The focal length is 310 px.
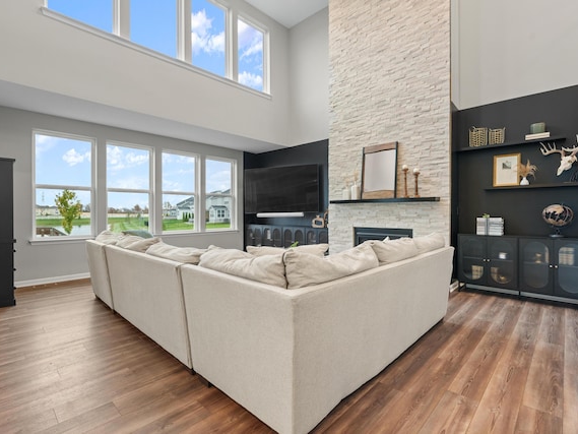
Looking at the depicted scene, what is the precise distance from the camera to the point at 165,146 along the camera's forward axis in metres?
6.21

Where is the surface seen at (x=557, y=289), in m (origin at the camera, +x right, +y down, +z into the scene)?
(3.12, 0.84, 3.65)

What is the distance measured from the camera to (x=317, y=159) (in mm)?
6587

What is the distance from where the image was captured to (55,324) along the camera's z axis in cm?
297

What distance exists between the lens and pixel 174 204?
6522 millimetres

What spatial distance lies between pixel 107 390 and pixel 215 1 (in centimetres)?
651

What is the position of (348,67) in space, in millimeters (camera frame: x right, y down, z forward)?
(1043, -2608, 5403)

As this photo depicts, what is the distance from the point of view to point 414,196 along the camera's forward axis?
4.54m

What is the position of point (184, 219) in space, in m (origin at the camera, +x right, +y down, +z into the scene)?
(-2.29, 0.04, 6.70)

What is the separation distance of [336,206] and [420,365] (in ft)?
11.8

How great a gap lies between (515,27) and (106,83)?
18.7 ft

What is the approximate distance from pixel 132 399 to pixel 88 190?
15.0 ft

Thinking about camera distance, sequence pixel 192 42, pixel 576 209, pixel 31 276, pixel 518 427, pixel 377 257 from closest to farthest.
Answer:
pixel 518 427
pixel 377 257
pixel 576 209
pixel 31 276
pixel 192 42

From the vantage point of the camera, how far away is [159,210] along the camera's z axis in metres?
6.17

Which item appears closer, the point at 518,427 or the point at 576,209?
the point at 518,427

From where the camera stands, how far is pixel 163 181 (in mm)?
6296

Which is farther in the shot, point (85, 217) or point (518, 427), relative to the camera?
point (85, 217)

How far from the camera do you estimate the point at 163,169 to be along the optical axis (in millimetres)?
6300

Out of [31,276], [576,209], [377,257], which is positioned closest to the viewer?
[377,257]

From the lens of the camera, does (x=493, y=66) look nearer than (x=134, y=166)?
Yes

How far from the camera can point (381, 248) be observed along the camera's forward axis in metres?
2.17

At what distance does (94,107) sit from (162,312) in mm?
3630

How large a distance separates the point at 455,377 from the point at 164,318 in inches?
80.4
